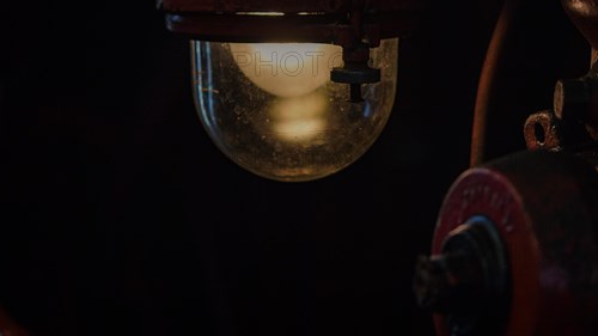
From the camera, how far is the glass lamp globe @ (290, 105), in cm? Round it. about 91cm
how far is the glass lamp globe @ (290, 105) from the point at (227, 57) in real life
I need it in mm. about 51mm
